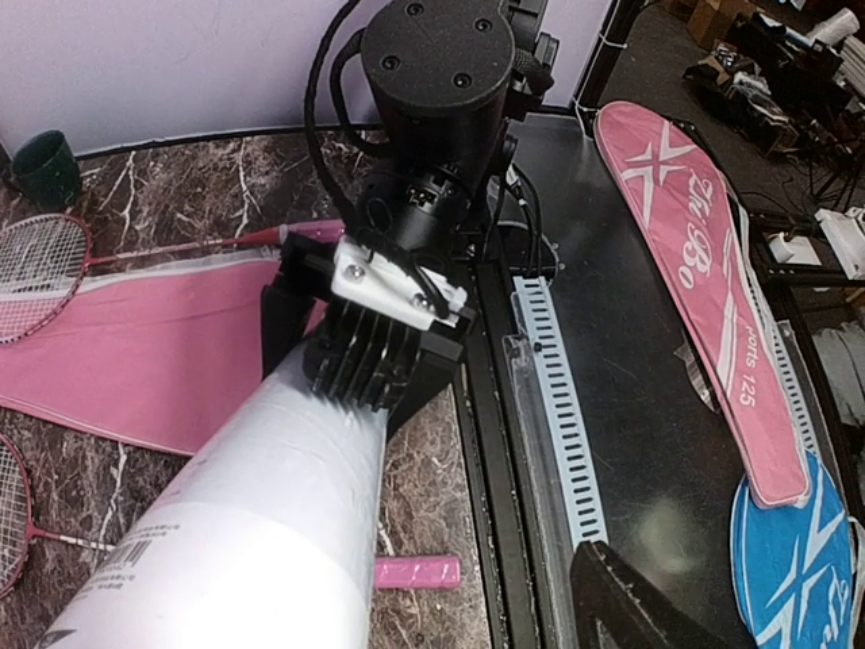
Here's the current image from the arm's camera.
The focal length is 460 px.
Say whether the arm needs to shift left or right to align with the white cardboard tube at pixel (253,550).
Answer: Left
